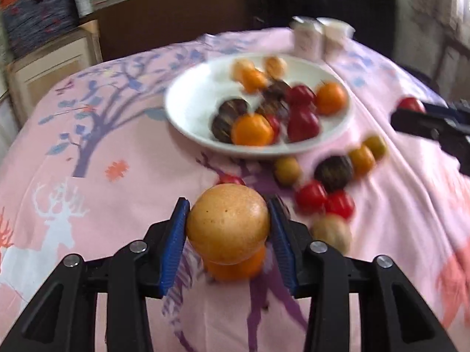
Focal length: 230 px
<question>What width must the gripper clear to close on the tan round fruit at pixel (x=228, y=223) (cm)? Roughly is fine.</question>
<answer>About 4 centimeters across.</answer>
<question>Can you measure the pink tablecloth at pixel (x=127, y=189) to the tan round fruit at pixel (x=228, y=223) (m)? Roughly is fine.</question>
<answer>Around 0.17 meters, point to point.</answer>
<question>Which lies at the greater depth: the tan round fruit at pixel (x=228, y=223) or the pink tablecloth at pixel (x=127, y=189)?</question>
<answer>That would be the pink tablecloth.</answer>
